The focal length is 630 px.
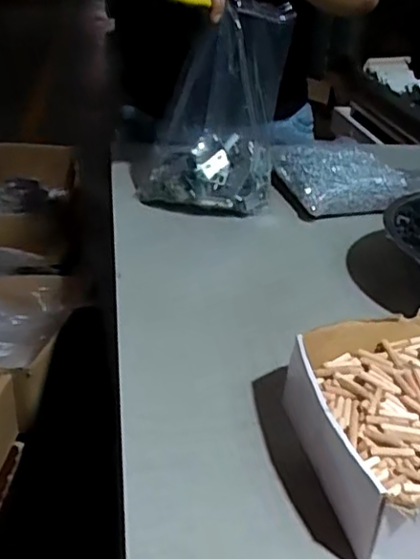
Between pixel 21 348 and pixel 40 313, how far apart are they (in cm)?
5.9

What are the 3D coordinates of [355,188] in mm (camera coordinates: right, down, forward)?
(186, -116, 792)

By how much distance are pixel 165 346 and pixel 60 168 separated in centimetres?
85.1

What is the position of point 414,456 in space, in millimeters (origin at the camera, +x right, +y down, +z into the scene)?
(139, 120, 424)

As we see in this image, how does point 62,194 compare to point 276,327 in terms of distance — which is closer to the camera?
point 276,327

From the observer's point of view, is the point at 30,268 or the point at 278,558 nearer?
the point at 278,558

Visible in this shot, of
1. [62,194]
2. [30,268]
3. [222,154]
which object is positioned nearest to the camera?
[222,154]

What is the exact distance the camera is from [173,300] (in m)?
0.623

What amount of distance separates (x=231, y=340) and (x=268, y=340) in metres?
0.034

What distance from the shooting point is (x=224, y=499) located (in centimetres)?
43.7

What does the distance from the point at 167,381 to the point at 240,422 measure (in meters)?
0.080

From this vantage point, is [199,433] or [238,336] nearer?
[199,433]

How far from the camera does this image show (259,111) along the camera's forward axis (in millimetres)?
828

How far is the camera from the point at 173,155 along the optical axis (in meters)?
0.811

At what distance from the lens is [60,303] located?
983mm

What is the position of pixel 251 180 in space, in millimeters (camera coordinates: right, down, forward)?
(52, -125, 781)

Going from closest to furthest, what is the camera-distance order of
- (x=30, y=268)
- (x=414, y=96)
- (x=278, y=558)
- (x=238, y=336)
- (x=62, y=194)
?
(x=278, y=558)
(x=238, y=336)
(x=30, y=268)
(x=62, y=194)
(x=414, y=96)

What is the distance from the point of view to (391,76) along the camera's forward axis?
1.513 metres

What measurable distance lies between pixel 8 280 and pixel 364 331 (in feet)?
2.352

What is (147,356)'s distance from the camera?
565 mm

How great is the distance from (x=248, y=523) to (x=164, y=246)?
14.65 inches

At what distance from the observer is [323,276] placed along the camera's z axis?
0.641 metres

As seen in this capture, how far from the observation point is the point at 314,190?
787 mm
